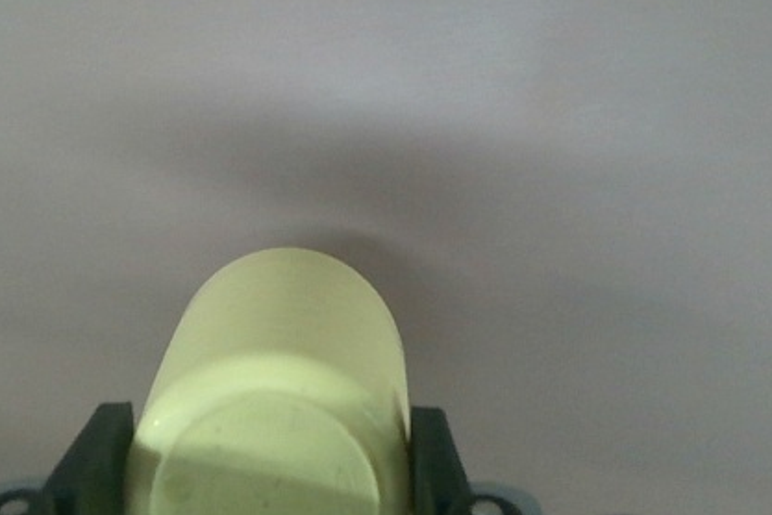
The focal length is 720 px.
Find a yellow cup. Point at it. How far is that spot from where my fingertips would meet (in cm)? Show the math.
Where the fingertips would meet: pixel (275, 441), depth ≈ 16.4 cm
Yellow cup: pixel (267, 478), depth ≈ 13.7 cm
Forward = object depth - fingertip depth = 13.7 - 16.4 = -2.7 cm
Right of the fingertips ≈ 0.0 cm
Down from the fingertips ≈ -0.3 cm
Straight-line distance = √(forward² + right² + down²) = √((-2.7)² + 0.0² + (-0.3)²) = 2.7 cm
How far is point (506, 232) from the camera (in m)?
0.320
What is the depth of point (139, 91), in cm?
32.8
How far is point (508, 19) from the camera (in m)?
0.310
